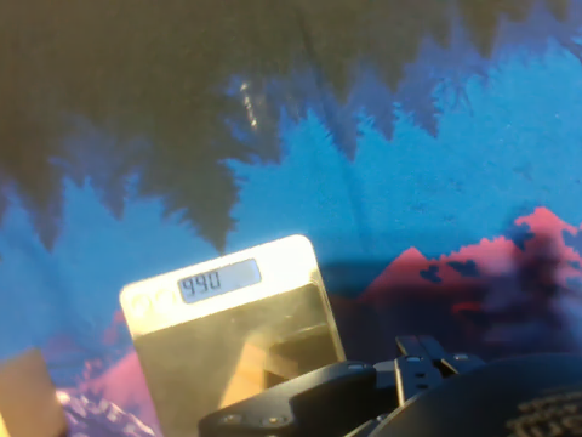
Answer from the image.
distance from camera to pixel 163,204: 12.1 in
pixel 27,248 camera distance: 12.1 in
Euclidean pixel 367,47–pixel 163,204: 5.6 in
measured depth of pixel 211,206: 12.1 in
